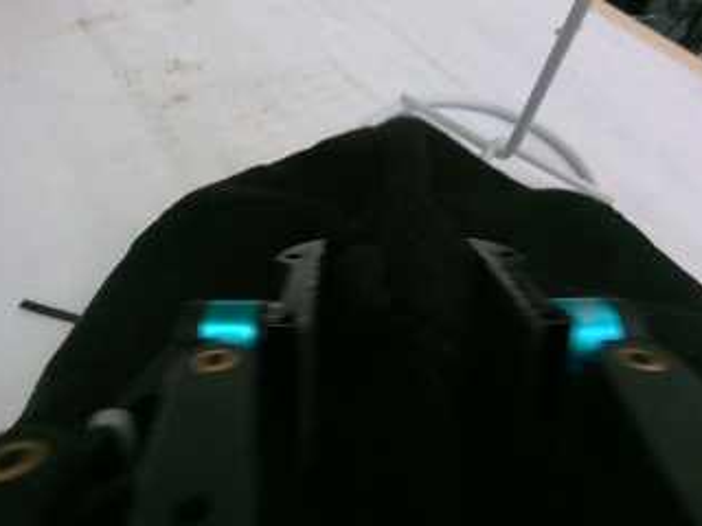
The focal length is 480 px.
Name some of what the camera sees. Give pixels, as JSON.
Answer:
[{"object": "thin black strand", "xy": [49, 310]}]

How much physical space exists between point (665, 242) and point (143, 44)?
30.6 centimetres

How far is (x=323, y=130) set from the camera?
0.830 ft

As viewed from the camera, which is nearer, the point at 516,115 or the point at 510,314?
the point at 510,314

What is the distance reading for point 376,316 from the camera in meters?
0.093

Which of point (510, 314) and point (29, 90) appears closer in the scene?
point (510, 314)

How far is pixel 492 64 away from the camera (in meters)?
0.315

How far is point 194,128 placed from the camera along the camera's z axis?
0.242 m

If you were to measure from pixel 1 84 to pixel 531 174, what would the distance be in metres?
0.281

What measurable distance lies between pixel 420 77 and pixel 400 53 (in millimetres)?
28

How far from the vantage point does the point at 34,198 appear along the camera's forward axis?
0.203 meters

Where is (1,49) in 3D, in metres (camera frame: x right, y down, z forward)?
(-0.195, -0.119, 0.262)

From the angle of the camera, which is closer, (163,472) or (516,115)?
(163,472)

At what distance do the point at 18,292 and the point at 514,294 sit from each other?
0.584ft

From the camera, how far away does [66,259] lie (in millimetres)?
186

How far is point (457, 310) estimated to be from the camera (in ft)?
0.309

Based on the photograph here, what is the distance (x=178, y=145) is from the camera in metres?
0.233

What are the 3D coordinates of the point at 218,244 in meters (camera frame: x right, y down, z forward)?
(-0.041, -0.006, 0.146)
